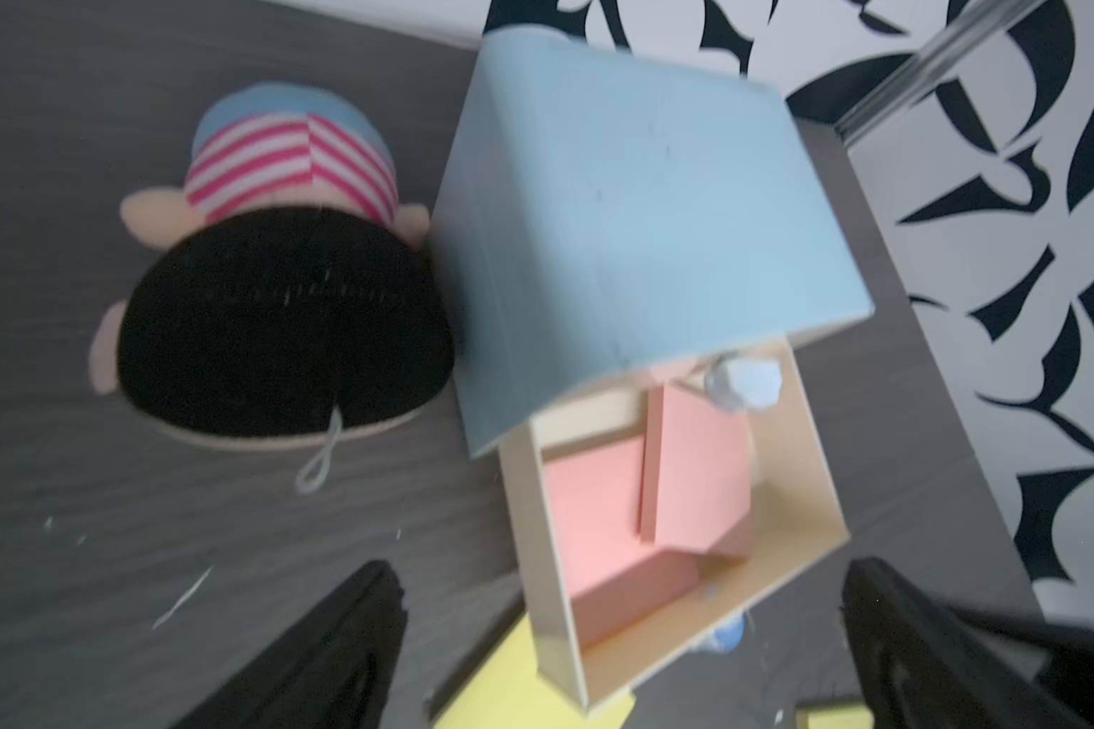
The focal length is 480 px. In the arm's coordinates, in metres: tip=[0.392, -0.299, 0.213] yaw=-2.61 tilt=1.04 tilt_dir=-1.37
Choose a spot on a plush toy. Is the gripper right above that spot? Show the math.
Plush toy: at (279, 337)
Spot straight below the gripper: (430, 590)
Offset right in the picture ≈ -0.083 m
Offset up in the picture ≈ 0.074 m
Picture right, in the arm's axes = (cos(yaw), sin(yaw)) = (cos(-2.61), sin(-2.61)) = (-0.862, -0.507)
Picture up, in the arm's axes = (-sin(yaw), cos(yaw)) = (0.507, -0.862)
Move = offset right × picture right + offset up × picture up = -0.083 × (-0.862, -0.507) + 0.074 × (0.507, -0.862) = (0.109, -0.022) m
New position = tip + move = (0.392, -0.299) + (0.109, -0.022) = (0.501, -0.321) m
Distance to move = √(0.109² + (-0.022)²) = 0.111 m
Lined up (within 0.02 m)? 0.111 ≥ 0.02, so no
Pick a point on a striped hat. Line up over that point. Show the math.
Striped hat: at (279, 136)
Spot straight below the gripper: (430, 590)
Offset right in the picture ≈ -0.111 m
Offset up in the picture ≈ 0.171 m
Picture right, in the arm's axes = (cos(yaw), sin(yaw)) = (cos(-2.61), sin(-2.61)) = (-0.862, -0.507)
Picture up, in the arm's axes = (-sin(yaw), cos(yaw)) = (0.507, -0.862)
Move = offset right × picture right + offset up × picture up = -0.111 × (-0.862, -0.507) + 0.171 × (0.507, -0.862) = (0.182, -0.091) m
New position = tip + move = (0.392, -0.299) + (0.182, -0.091) = (0.574, -0.390) m
Distance to move = √(0.182² + (-0.091)²) = 0.203 m
Lined up already (within 0.02 m)? 0.203 ≥ 0.02, so no
